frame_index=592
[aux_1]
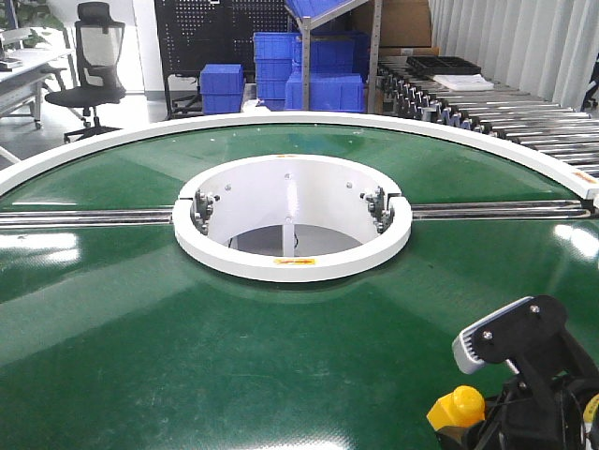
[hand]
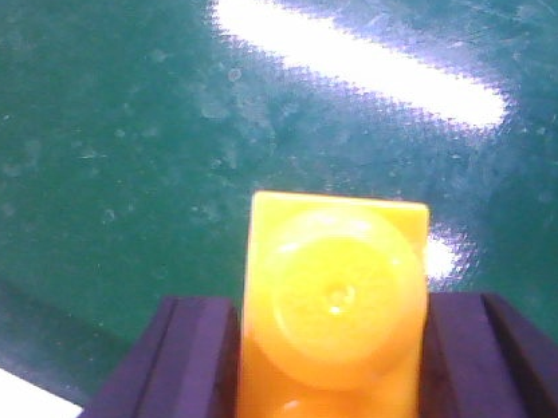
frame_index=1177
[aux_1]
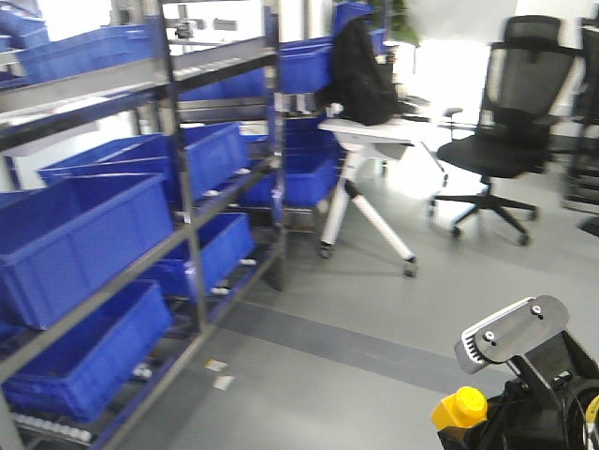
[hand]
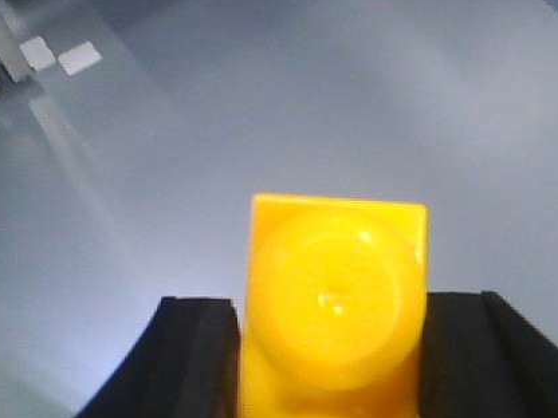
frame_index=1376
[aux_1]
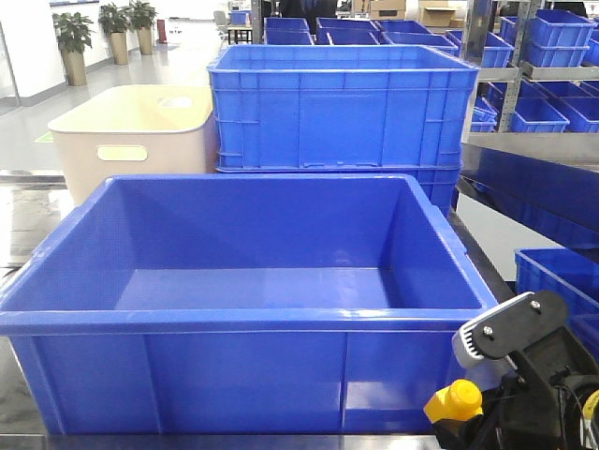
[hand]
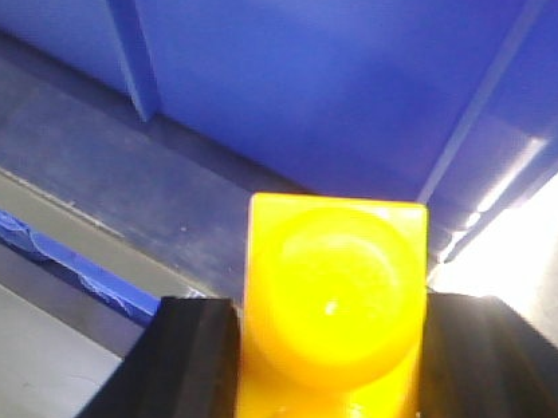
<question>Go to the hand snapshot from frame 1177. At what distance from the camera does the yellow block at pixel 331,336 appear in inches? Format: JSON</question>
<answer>{"estimate_in": 4.0}</answer>
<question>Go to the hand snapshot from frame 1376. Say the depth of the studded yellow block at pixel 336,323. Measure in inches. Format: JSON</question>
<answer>{"estimate_in": 3.8}</answer>
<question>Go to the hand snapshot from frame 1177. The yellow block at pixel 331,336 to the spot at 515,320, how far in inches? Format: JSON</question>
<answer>{"estimate_in": 1.2}</answer>
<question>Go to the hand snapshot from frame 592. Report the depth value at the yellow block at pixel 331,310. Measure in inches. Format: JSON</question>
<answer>{"estimate_in": 3.9}</answer>
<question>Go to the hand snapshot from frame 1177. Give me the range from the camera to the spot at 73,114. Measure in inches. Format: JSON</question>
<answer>{"estimate_in": 48.3}</answer>
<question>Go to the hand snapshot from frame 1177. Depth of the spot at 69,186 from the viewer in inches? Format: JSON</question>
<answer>{"estimate_in": 46.2}</answer>
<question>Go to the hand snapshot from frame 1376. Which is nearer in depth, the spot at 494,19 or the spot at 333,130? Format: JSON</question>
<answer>{"estimate": "spot at 494,19"}</answer>
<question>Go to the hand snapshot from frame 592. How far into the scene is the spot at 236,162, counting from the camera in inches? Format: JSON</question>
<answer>{"estimate_in": 13.4}</answer>
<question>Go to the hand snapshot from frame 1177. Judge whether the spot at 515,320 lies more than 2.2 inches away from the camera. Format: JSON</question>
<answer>{"estimate": true}</answer>
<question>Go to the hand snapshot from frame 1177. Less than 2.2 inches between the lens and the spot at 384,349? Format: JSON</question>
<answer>{"estimate": false}</answer>
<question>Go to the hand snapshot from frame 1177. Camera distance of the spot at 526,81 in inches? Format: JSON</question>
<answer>{"estimate_in": 51.3}</answer>
